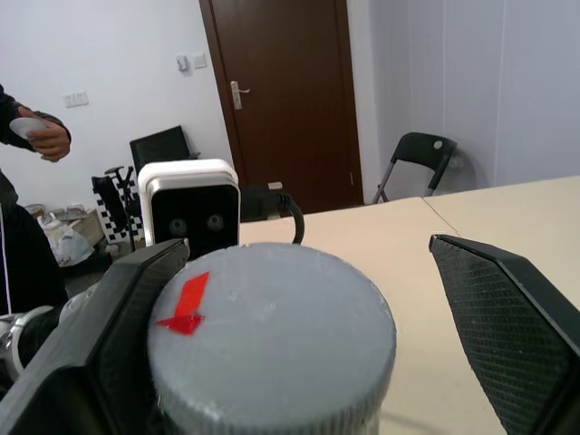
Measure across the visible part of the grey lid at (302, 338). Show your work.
True size: about 4.6 cm
Endpoints: (148, 338), (395, 338)
Size in the image = 395 - 148 = 247 px
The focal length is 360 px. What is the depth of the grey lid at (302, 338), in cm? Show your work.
Depth = focal length * true size / size in the image = 360 * 4.6 / 247 = 6.7 cm
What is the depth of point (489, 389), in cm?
7.5
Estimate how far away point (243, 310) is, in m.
0.070
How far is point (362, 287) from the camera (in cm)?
7.6
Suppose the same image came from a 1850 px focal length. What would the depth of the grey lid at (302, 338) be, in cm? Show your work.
Depth = focal length * true size / size in the image = 1850 * 4.6 / 247 = 34.5 cm
